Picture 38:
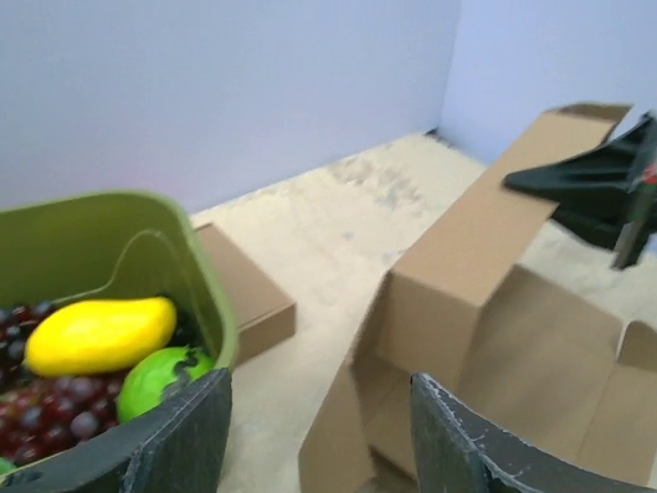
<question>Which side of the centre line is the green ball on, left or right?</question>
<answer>left</answer>
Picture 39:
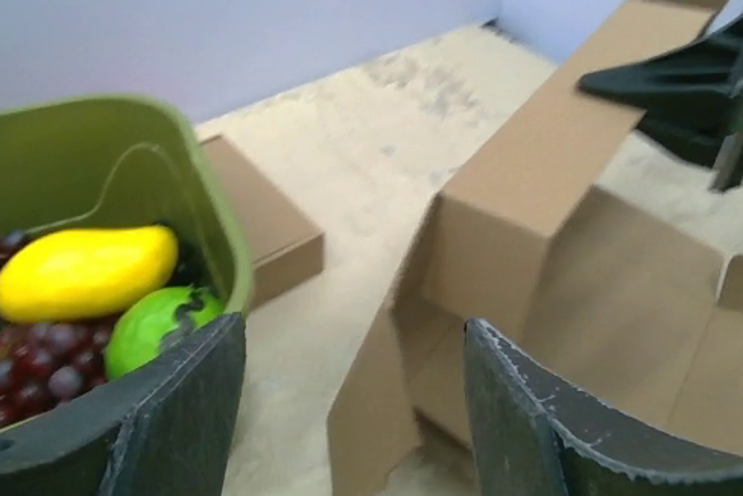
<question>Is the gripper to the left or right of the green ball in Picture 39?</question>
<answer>right</answer>
